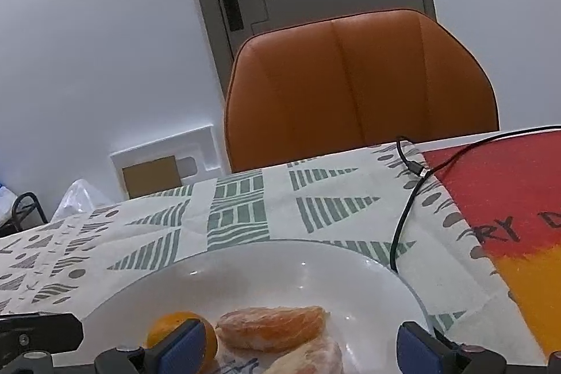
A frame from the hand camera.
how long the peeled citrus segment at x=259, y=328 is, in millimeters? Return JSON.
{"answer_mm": 61}
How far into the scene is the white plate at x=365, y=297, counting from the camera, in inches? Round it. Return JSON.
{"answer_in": 9}
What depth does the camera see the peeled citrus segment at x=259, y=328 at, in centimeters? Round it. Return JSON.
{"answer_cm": 23}
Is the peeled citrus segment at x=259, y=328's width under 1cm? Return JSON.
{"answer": false}
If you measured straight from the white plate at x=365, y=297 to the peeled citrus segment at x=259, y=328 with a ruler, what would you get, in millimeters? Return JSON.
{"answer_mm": 59}
